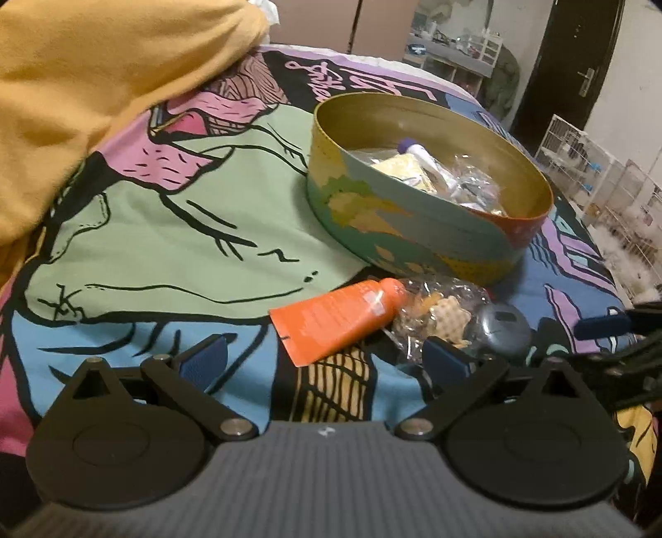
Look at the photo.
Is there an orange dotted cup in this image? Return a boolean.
false
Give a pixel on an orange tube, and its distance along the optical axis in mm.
(335, 319), 203 mm
